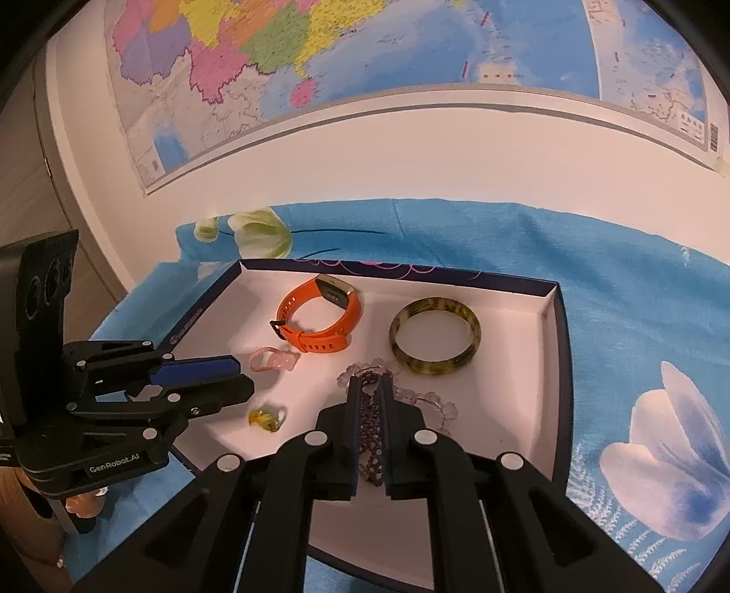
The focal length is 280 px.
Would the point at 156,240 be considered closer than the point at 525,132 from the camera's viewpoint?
No

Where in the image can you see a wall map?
(365, 68)

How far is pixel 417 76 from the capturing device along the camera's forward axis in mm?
171

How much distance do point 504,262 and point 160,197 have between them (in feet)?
2.094

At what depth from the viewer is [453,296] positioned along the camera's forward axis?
7.77 inches

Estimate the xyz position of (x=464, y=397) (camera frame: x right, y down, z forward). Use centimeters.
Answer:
(5.6, 4.8, 15.0)

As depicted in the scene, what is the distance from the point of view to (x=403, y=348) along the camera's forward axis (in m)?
0.185

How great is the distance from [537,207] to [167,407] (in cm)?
30.7

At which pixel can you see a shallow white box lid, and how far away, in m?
[515,410], 0.136 m

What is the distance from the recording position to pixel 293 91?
215 mm

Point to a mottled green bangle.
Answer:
(435, 342)

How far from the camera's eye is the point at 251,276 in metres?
0.283

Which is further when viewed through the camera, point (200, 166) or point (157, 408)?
point (200, 166)

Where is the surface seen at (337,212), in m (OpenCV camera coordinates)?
(-0.032, -0.112, 0.291)

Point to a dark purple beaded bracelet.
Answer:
(369, 433)

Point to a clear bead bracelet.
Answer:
(424, 397)

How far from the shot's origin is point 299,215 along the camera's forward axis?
312 mm

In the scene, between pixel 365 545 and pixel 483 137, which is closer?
pixel 365 545

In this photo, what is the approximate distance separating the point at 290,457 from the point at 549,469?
0.116 m

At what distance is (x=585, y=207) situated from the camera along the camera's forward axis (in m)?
0.183

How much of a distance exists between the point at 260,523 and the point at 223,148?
0.415m

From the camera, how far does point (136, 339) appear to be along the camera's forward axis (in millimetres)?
269

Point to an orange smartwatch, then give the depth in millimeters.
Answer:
(319, 319), 223 millimeters
